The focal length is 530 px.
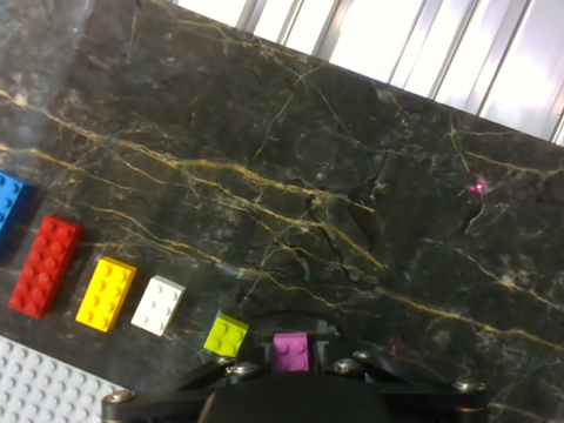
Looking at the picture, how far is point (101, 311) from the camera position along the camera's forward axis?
0.259m

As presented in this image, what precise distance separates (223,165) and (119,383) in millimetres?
120

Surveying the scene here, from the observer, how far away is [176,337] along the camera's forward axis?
0.878 feet

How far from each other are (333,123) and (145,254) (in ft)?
0.373

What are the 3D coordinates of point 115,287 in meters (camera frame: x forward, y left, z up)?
(0.258, 0.079, -0.036)

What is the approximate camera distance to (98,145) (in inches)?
10.50

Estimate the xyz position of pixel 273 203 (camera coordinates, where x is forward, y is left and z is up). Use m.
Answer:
(0.264, 0.004, 0.004)

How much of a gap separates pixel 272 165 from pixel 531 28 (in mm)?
145

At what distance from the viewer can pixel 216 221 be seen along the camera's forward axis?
265mm

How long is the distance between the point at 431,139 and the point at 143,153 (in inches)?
5.61

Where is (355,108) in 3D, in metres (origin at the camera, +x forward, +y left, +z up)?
(0.260, -0.036, 0.051)

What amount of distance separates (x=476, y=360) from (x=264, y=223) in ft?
0.409

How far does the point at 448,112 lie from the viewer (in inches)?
10.17

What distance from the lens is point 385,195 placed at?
0.855ft

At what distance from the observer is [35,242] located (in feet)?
0.848

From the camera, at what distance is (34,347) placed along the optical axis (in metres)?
0.271

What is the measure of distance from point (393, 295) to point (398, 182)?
5.6cm

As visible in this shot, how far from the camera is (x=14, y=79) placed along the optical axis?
10.54 inches
